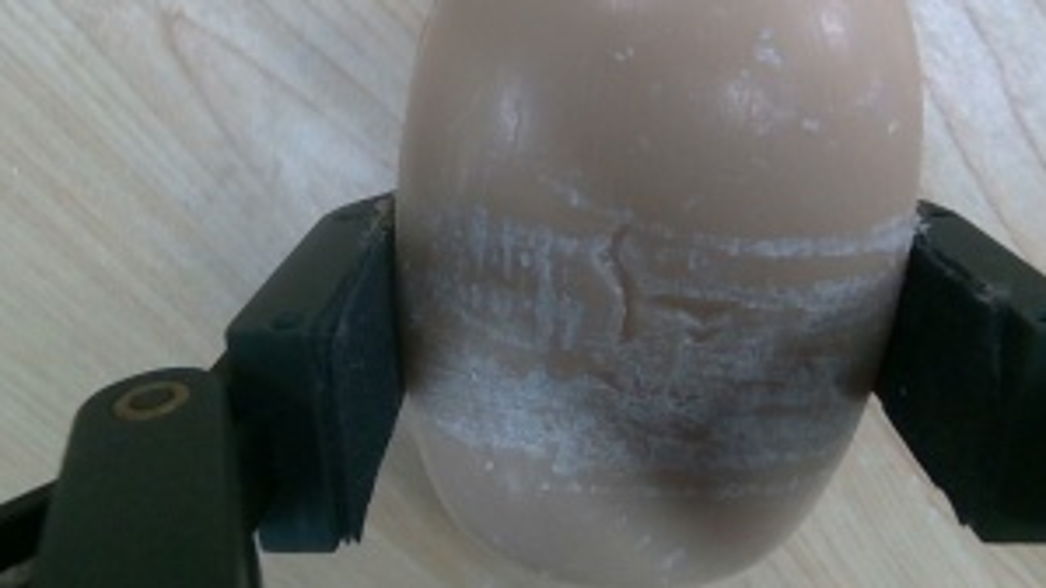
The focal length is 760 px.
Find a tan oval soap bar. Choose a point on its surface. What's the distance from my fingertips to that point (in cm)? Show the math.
Where the fingertips would meet: pixel (649, 282), depth ≈ 11.2 cm
Tan oval soap bar: pixel (659, 148), depth ≈ 7.1 cm
Ahead = object depth − fingertip depth = 7.1 − 11.2 = -4.1 cm
Right of the fingertips ≈ -0.2 cm
Down from the fingertips ≈ -1.5 cm
Distance = √(ahead² + right² + down²) = √((-4.1)² + (-0.2)² + (-1.5)²) = 4.4 cm
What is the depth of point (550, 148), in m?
0.072
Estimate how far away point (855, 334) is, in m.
0.083
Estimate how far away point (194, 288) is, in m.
0.130
